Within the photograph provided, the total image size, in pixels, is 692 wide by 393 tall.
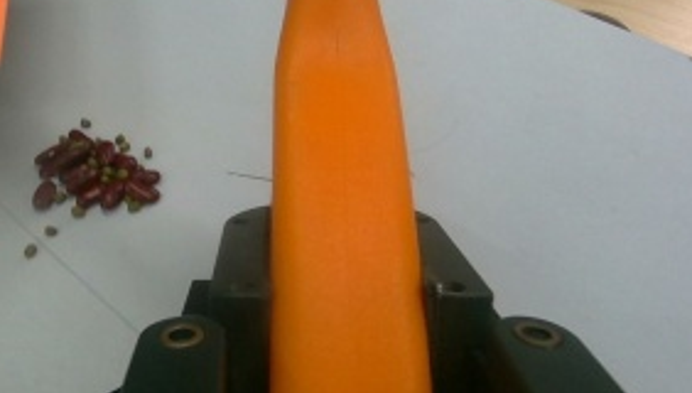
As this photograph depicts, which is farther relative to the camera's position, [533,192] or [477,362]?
[533,192]

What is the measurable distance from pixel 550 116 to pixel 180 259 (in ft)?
0.635

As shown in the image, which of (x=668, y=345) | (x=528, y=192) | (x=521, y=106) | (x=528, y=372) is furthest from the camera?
(x=521, y=106)

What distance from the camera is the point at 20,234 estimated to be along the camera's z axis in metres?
0.210

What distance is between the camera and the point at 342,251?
0.274 feet

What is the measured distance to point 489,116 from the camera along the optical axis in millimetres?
278

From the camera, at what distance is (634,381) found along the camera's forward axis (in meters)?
0.205

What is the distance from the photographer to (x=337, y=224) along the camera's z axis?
86 millimetres

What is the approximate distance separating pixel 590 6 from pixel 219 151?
0.275 meters

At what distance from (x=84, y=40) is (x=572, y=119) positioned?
26.1cm

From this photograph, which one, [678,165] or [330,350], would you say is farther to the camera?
[678,165]

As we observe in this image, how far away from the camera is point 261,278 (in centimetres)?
8.1

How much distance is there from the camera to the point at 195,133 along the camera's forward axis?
0.827 ft

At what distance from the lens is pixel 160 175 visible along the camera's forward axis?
233 mm

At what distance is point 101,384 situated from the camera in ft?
0.588

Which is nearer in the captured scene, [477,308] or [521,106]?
[477,308]

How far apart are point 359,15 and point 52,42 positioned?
0.241m

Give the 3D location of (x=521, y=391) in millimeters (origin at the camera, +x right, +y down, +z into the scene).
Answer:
(20, 23, 64)

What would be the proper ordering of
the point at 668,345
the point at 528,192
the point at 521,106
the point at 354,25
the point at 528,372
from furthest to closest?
the point at 521,106, the point at 528,192, the point at 668,345, the point at 354,25, the point at 528,372

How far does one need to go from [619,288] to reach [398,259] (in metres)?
0.178

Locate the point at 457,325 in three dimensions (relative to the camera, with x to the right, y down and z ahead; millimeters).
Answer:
(16, 19, 79)

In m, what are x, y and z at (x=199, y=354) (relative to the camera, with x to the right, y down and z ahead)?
(-0.018, 0.020, 0.065)

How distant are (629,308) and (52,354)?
22.3 centimetres
